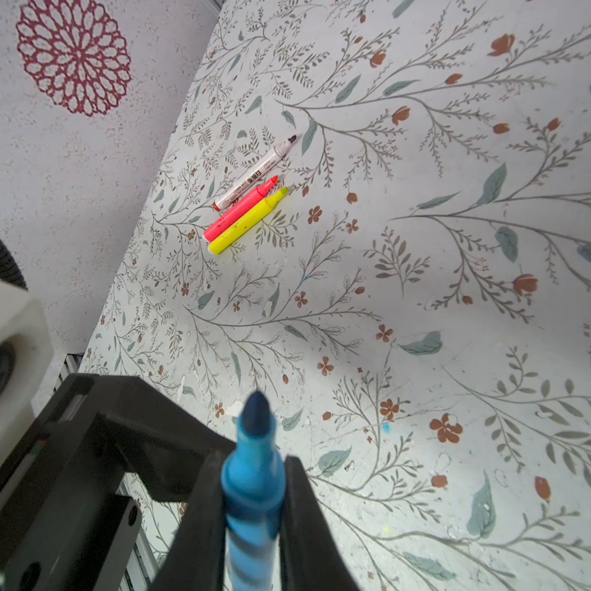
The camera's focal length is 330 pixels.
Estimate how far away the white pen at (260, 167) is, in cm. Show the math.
Real size ≈ 12.7 cm
Edge pixels: (216, 209), (295, 135)
Size in pixels = √((295 − 216)² + (209 − 135)²) = 108 px
Distance = focal length × real size ÷ size in pixels = 330 × 12.7 ÷ 108 = 38.8 cm
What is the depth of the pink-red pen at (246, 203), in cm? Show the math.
Real size ≈ 11.6 cm
Edge pixels: (205, 238), (278, 177)
Size in pixels = √((278 − 205)² + (238 − 177)²) = 95 px
Distance = focal length × real size ÷ size in pixels = 330 × 11.6 ÷ 95 = 40.3 cm
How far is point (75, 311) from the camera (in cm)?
66.7
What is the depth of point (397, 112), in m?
0.286
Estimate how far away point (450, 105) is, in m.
0.255
